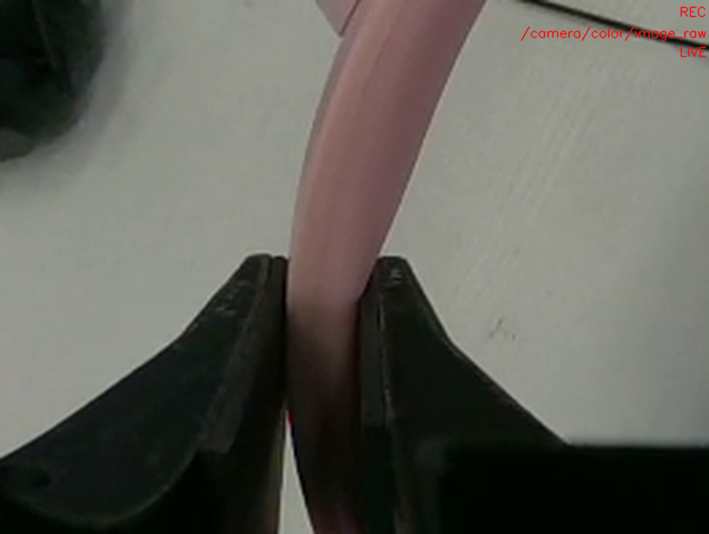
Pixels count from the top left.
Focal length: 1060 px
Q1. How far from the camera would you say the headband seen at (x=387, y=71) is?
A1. About 11.7 centimetres

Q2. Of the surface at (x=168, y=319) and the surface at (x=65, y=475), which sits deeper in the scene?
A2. The surface at (x=168, y=319)

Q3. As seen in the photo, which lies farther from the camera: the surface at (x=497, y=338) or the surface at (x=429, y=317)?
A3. The surface at (x=497, y=338)

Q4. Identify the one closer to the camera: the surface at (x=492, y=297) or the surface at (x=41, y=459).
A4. The surface at (x=41, y=459)

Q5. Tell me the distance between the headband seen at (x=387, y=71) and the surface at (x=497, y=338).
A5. About 28.1 centimetres

